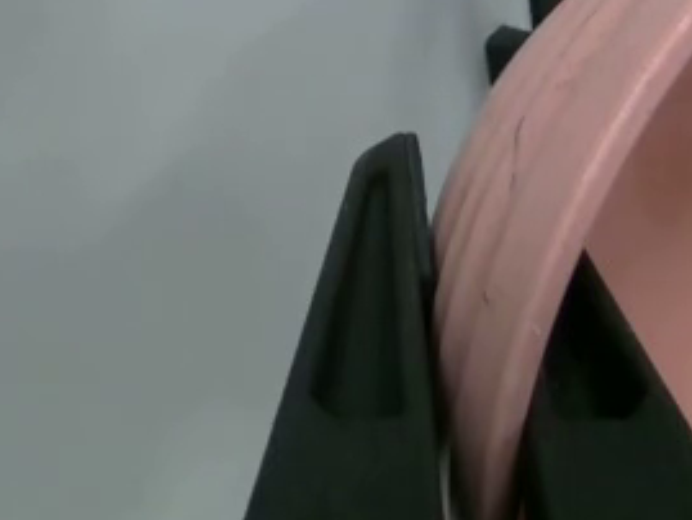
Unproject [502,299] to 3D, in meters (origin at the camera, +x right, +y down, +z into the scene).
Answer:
(0.015, 0.004, 0.080)

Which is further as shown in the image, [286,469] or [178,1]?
[178,1]

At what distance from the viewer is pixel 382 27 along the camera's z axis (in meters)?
0.226

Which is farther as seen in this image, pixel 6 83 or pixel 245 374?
pixel 245 374

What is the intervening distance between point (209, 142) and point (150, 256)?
2.9 cm

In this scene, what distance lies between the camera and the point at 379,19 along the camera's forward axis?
0.734 feet

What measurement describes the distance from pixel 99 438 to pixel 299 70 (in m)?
0.100

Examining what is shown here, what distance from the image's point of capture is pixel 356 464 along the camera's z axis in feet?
0.239

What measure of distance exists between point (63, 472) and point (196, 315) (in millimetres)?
47

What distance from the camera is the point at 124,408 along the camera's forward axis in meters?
0.204

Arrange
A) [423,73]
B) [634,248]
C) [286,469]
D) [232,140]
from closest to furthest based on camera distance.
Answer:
[286,469] < [634,248] < [232,140] < [423,73]

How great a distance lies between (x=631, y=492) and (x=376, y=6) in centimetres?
17.5

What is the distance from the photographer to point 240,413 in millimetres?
238

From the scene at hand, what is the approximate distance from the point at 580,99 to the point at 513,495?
0.126 feet

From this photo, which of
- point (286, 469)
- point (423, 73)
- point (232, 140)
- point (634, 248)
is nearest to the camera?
point (286, 469)

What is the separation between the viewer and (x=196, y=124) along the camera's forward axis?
18.9cm

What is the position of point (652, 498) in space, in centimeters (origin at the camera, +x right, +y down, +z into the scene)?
(2.5, 2.0, 6.9)

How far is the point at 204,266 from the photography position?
0.207 meters

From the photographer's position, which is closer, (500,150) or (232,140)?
(500,150)

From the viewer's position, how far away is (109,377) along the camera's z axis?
19.7 cm

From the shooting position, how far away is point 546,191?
79 millimetres

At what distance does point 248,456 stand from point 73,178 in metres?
0.110

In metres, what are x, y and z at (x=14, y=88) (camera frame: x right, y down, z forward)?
(-0.060, -0.031, 0.153)
